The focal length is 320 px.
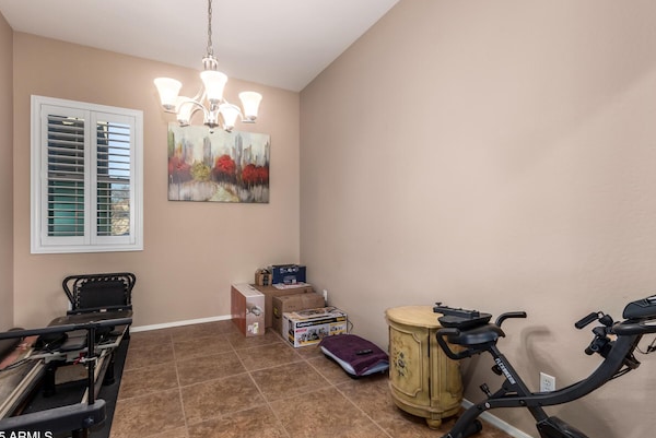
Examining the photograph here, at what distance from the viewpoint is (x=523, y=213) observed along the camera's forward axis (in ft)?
6.21

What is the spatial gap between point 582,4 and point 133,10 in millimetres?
3374

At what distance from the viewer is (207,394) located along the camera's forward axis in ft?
7.78

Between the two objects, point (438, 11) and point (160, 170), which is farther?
point (160, 170)

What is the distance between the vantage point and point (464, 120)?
2.24 meters

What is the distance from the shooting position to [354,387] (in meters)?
2.50

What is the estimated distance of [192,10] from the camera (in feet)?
9.42

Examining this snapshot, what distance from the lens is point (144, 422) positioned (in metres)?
2.04

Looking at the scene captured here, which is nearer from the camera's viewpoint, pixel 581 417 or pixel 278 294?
pixel 581 417

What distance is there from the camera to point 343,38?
11.0ft

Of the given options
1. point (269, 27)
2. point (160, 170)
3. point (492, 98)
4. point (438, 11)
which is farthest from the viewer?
point (160, 170)

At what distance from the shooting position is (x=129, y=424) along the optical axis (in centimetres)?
201

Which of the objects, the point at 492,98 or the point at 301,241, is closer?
the point at 492,98

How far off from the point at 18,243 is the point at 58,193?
609 millimetres

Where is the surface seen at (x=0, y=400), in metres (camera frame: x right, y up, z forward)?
(-1.91, -1.06, 1.82)

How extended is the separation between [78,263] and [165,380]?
184 cm

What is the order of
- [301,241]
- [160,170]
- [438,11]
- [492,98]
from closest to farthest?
[492,98]
[438,11]
[160,170]
[301,241]

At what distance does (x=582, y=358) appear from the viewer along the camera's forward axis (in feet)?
5.33

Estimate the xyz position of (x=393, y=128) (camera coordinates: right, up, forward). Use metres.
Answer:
(0.58, 0.81, 2.87)

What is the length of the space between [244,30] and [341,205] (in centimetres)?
204

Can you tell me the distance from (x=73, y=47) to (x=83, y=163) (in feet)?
4.09

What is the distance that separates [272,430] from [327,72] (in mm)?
3727

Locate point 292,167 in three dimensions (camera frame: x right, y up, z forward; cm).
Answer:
(-52, 75, 466)
